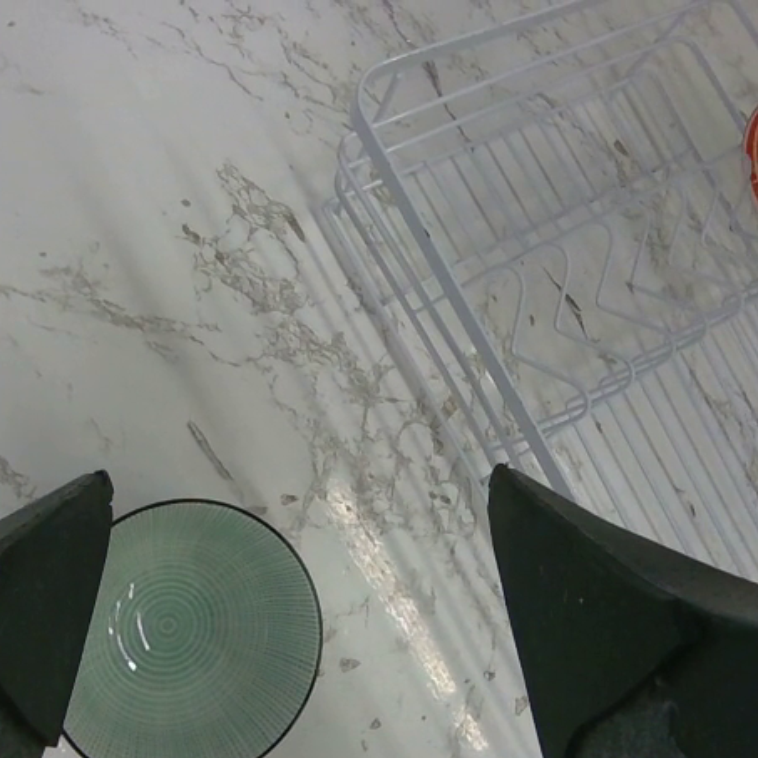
Along the gripper's pointing direction, the green bowl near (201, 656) lies ahead of the fingertips by 0.020 metres.
The arm's lateral step to align the jaws with the green bowl is 0.046 metres left.
